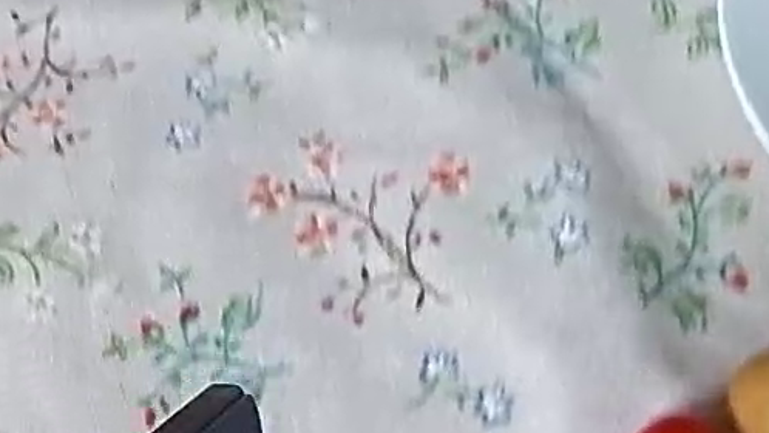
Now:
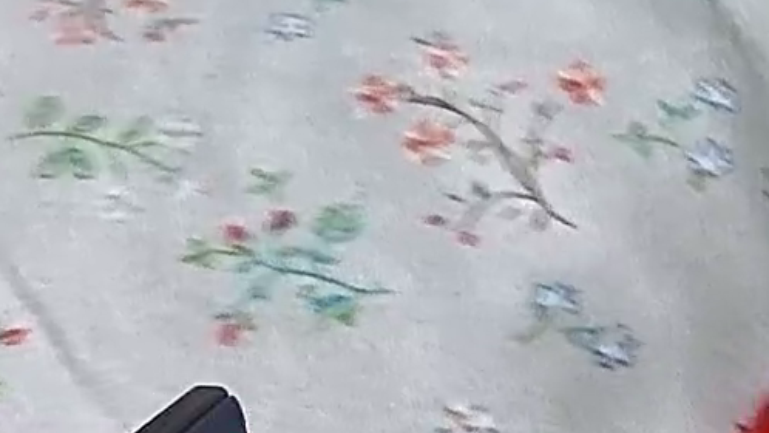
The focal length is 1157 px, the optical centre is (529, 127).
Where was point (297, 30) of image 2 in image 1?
[188, 138]
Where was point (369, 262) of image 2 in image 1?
[270, 344]
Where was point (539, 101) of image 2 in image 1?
[413, 191]
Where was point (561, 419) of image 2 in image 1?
out of view
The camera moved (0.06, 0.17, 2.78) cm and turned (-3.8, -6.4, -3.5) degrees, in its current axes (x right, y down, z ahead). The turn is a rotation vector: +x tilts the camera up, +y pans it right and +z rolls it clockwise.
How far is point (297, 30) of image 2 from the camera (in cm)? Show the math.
Same point in image 1: (188, 138)
Lens distortion: too large to triangulate
Depth ≈ 27.0 cm
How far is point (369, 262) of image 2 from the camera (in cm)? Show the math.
Same point in image 1: (270, 344)
Lens distortion: too large to triangulate
Depth ≈ 23.1 cm
